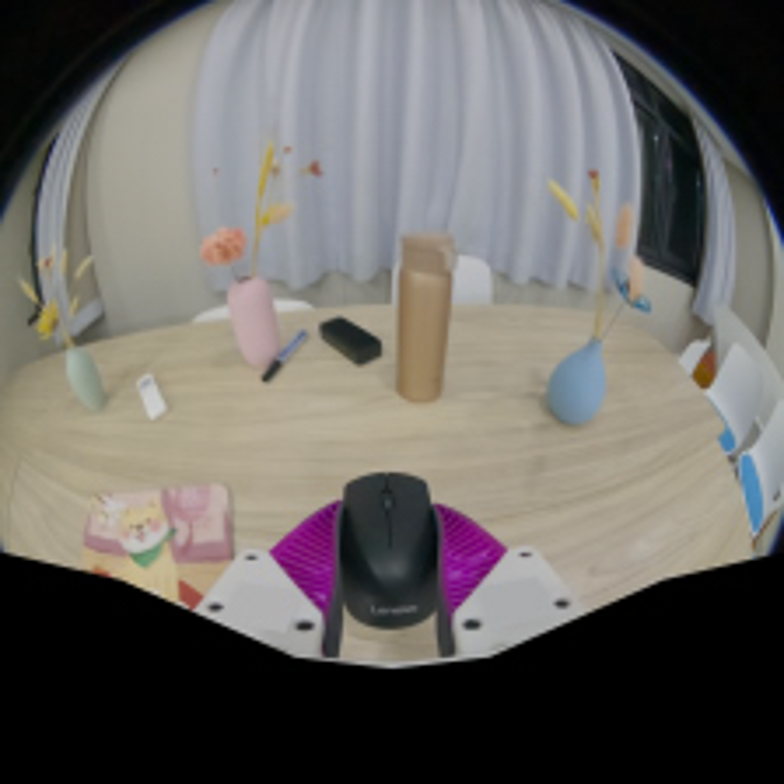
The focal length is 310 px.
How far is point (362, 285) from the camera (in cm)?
102.5
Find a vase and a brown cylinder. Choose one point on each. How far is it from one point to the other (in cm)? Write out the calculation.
Vase: at (579, 386), depth ≈ 33.5 cm
Brown cylinder: at (428, 260), depth ≈ 29.7 cm
Offset in the image plane ≈ 23.6 cm
Depth offset = 33.5 - 29.7 = 3.8 cm
Total distance = sqrt(offset in the image plane^2 + depth offset^2) = sqrt(23.6^2 + 3.8^2) = 23.9 cm
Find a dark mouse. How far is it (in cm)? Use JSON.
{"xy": [386, 533], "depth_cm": 11.5}
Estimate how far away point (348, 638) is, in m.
0.189
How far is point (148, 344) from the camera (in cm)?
54.6
